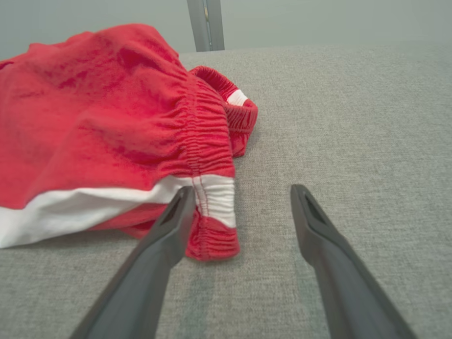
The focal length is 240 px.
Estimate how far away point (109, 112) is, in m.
0.123
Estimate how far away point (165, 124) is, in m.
0.105
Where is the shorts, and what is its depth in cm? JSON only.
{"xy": [82, 125], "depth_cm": 11.0}
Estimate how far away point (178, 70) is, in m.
0.118
